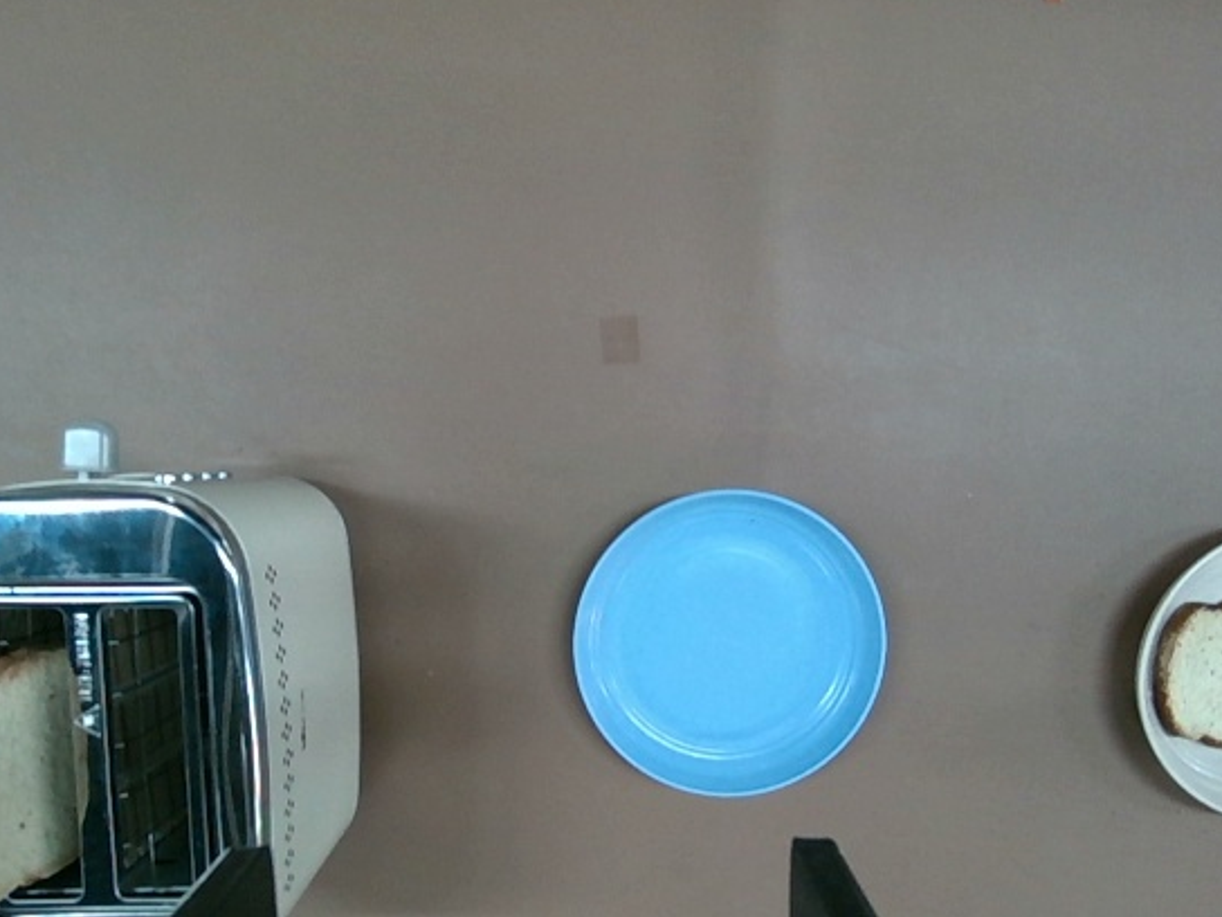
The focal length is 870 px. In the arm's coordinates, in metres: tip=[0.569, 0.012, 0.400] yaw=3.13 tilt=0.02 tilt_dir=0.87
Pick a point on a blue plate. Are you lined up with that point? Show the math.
Blue plate: pixel (728, 641)
Going straight down, the gripper lands at: (587, 562)
Gap right in the image ≈ 0.091 m
Gap up in the image ≈ -0.051 m
Image right, in the arm's axes = (cos(yaw), sin(yaw)) = (cos(3.13), sin(3.13)) = (-1.000, 0.012)
Image up, in the arm's axes = (-sin(yaw), cos(yaw)) = (-0.012, -1.000)
Move = gap right × image right + gap up × image up = 0.091 × (-1.000, 0.012) + (-0.051) × (-0.012, -1.000) = (-0.090, 0.052) m
Goal = tip + move = (0.569, 0.012) + (-0.090, 0.052) = (0.479, 0.064) m
Length of the move = √((-0.090)² + 0.052²) = 0.104 m
Lined up (within 0.02 m)? 0.104 ≥ 0.02, so no
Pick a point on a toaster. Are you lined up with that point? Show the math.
Toaster: pixel (189, 589)
Going straight down, the gripper lands at: (587, 562)
Gap right in the image ≈ -0.174 m
Gap up in the image ≈ 0.017 m, ignoring height (the point only appears below the landing spot because of the viewpoint)
Image right, in the arm's axes = (cos(yaw), sin(yaw)) = (cos(3.13), sin(3.13)) = (-1.000, 0.012)
Image up, in the arm's axes = (-sin(yaw), cos(yaw)) = (-0.012, -1.000)
Move = gap right × image right + gap up × image up = -0.174 × (-1.000, 0.012) + 0.017 × (-0.012, -1.000) = (0.174, -0.019) m
Goal = tip + move = (0.569, 0.012) + (0.174, -0.019) = (0.743, -0.007) m
Length of the move = √(0.174² + (-0.019)²) = 0.175 m
Lined up (within 0.02 m)? 0.175 ≥ 0.02, so no
